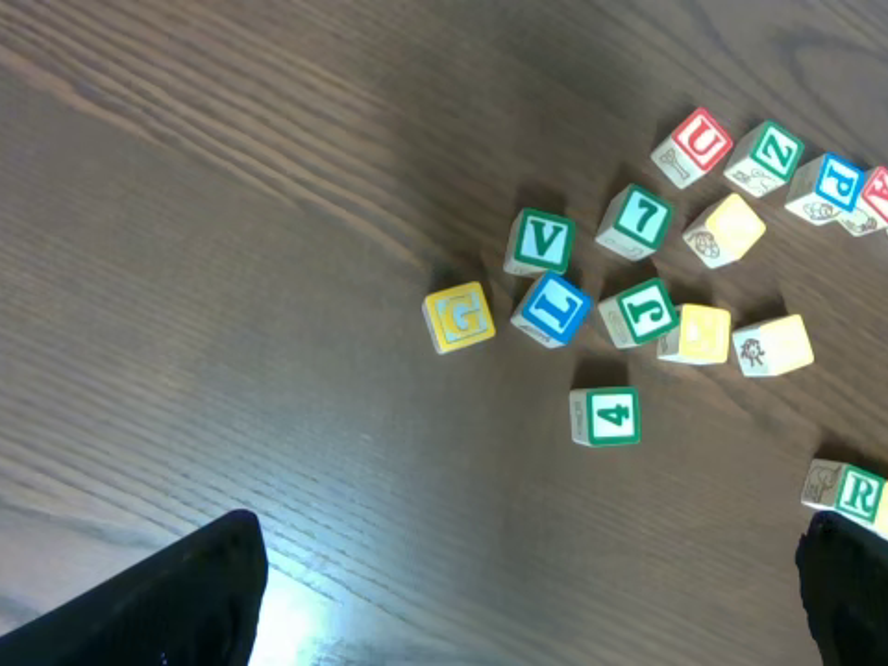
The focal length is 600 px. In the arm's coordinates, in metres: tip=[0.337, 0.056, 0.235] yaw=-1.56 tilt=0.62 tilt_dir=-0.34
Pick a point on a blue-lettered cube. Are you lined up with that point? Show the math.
Blue-lettered cube: at (550, 315)
Where the gripper would land, going straight down: (417, 446)
Gap right in the picture ≈ 0.066 m
Gap up in the picture ≈ 0.070 m
Picture right, in the arm's axes = (cos(yaw), sin(yaw)) = (cos(-1.56), sin(-1.56)) = (0.011, -1.000)
Picture up, in the arm's axes = (-sin(yaw), cos(yaw)) = (1.000, 0.011)
Move = gap right · picture right + gap up · picture up = 0.066 · (0.011, -1.000) + 0.070 · (1.000, 0.011) = (0.071, -0.065) m
New position = tip + move = (0.337, 0.056) + (0.071, -0.065) = (0.408, -0.009) m
Length of the move = √(0.071² + (-0.065)²) = 0.096 m
Lined up (within 0.02 m)? 0.096 ≥ 0.02, so no
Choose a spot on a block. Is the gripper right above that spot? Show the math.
Block: at (727, 230)
Where the gripper would land, going straight down: (417, 446)
Gap right in the picture ≈ 0.172 m
Gap up in the picture ≈ 0.125 m
Picture right, in the arm's axes = (cos(yaw), sin(yaw)) = (cos(-1.56), sin(-1.56)) = (0.011, -1.000)
Picture up, in the arm's axes = (-sin(yaw), cos(yaw)) = (1.000, 0.011)
Move = gap right · picture right + gap up · picture up = 0.172 · (0.011, -1.000) + 0.125 · (1.000, 0.011) = (0.127, -0.171) m
New position = tip + move = (0.337, 0.056) + (0.127, -0.171) = (0.464, -0.115) m
Length of the move = √(0.127² + (-0.171)²) = 0.213 m
Lined up (within 0.02 m)? 0.213 ≥ 0.02, so no
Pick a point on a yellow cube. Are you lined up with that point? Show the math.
Yellow cube: at (456, 308)
Where the gripper would land, going straight down: (417, 446)
Gap right in the picture ≈ 0.015 m
Gap up in the picture ≈ 0.072 m
Picture right, in the arm's axes = (cos(yaw), sin(yaw)) = (cos(-1.56), sin(-1.56)) = (0.011, -1.000)
Picture up, in the arm's axes = (-sin(yaw), cos(yaw)) = (1.000, 0.011)
Move = gap right · picture right + gap up · picture up = 0.015 · (0.011, -1.000) + 0.072 · (1.000, 0.011) = (0.072, -0.014) m
New position = tip + move = (0.337, 0.056) + (0.072, -0.014) = (0.409, 0.042) m
Length of the move = √(0.072² + (-0.014)²) = 0.073 m
Lined up (within 0.02 m)? 0.073 ≥ 0.02, so no
